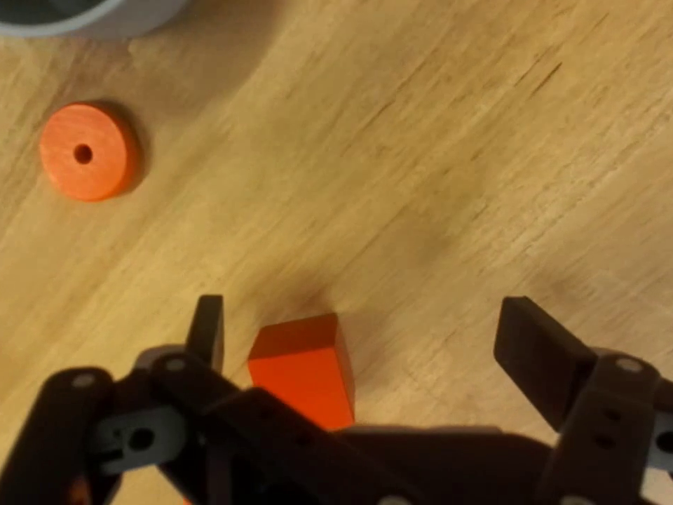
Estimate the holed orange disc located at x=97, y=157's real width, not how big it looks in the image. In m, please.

roughly 0.037m

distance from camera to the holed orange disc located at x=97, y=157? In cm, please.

roughly 19.0cm

